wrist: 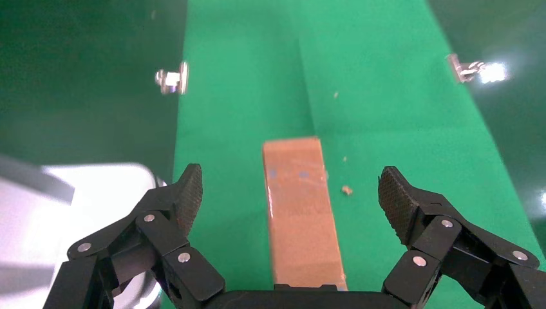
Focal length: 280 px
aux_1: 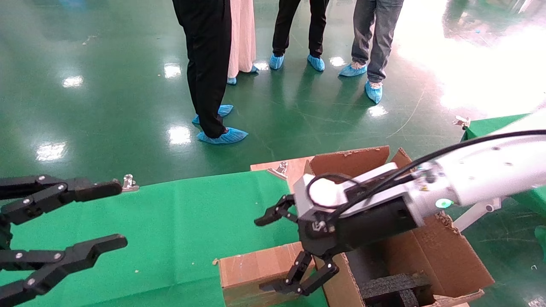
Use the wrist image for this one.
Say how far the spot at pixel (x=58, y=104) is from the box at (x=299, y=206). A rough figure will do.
653 mm.
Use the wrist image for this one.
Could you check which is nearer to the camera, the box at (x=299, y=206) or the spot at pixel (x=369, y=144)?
The box at (x=299, y=206).
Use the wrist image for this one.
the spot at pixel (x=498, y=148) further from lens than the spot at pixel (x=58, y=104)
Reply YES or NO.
NO.
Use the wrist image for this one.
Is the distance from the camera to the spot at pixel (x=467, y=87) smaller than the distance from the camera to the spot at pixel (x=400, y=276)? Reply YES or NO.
NO.
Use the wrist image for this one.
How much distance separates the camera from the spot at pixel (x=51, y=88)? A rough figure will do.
637 mm.
